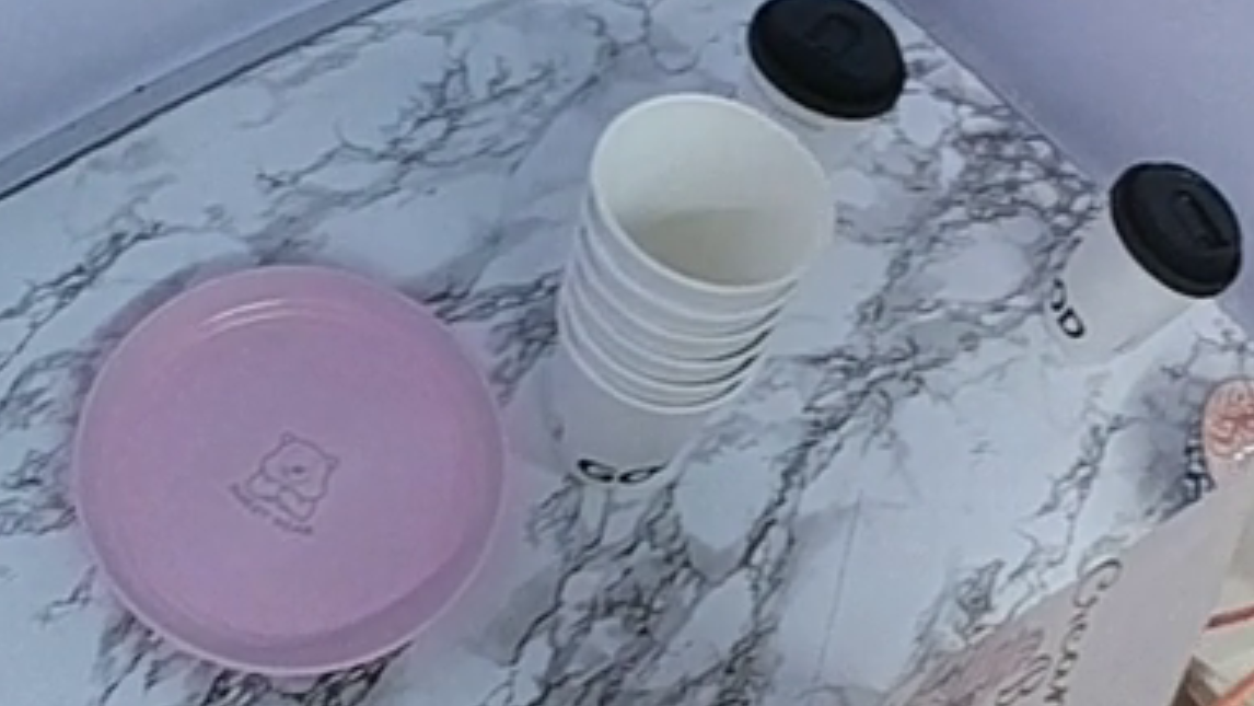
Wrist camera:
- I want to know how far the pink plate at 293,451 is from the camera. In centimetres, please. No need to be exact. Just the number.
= 48
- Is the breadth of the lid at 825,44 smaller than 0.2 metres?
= yes
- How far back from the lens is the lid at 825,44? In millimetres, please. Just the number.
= 566
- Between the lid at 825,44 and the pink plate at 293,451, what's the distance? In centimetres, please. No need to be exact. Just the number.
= 33
